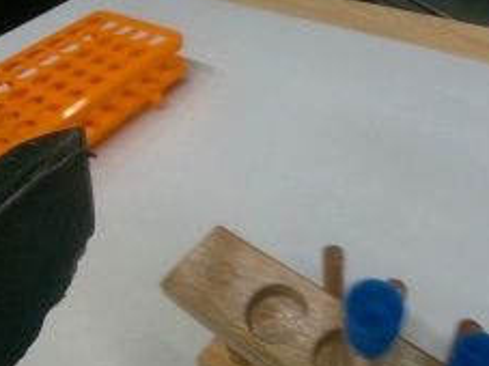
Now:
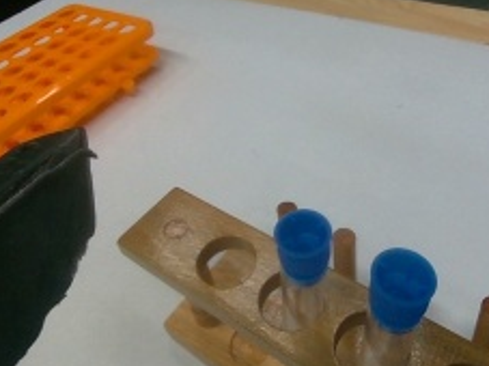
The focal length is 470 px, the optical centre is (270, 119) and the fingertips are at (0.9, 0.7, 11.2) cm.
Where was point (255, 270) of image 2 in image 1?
[305, 323]
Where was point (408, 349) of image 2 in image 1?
out of view
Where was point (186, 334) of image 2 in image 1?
out of view
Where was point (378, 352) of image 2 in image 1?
out of view
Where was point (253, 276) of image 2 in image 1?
[304, 331]
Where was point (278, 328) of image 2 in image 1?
out of view
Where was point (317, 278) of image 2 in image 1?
[382, 350]
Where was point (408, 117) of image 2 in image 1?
[440, 143]
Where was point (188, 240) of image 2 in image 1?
[234, 285]
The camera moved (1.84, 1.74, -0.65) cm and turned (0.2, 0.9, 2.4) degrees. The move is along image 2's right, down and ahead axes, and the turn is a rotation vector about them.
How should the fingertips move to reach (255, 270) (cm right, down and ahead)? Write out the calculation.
Same point in image 1: (305, 323)
Lens distortion: small
With the camera's turn undone = (305, 323) rotated by (-0.2, -0.9, -2.4) degrees = (306, 323)
Parallax in y = 323 - 270 = 53 px
Pixels from centre = 323 - 119 = 204 px
Depth = (focal length × move down - pixels from centre × move ahead) / parallax = (470 × 1.74 - 204 × (-0.65)) / 53 = (817.8 - (-132.6)) / 53 = 950.4 / 53 = 17.9 cm
Right of the camera = (x - centre x) × depth / focal length = (255 - 270) × 17.9 / 470 = -0.6 cm
Down from the camera = (y - centre y) × depth / focal length = (270 - 119) × 17.9 / 470 = 5.8 cm
From the fingertips = (right, down, depth) - fingertips = (-0.6, 5.8, 17.9) - (0.9, 0.7, 11.2) = (-1.5, 5.1, 6.7) cm
Between the fingers? no
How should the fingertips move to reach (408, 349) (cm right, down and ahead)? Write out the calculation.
Same point in image 1: out of view, so can't triangulate
Depth ≈ 13.3 cm
Right of the camera = (x - centre x) × depth / focal length = (408 - 270) × 13.3 / 470 = 3.9 cm
Down from the camera = (y - centre y) × depth / focal length = (349 - 119) × 13.3 / 470 = 6.5 cm
From the fingertips = (right, down, depth) - fingertips = (3.9, 6.5, 13.3) - (0.9, 0.7, 11.2) = (3.0, 5.8, 2.1) cm
Between the fingers? no
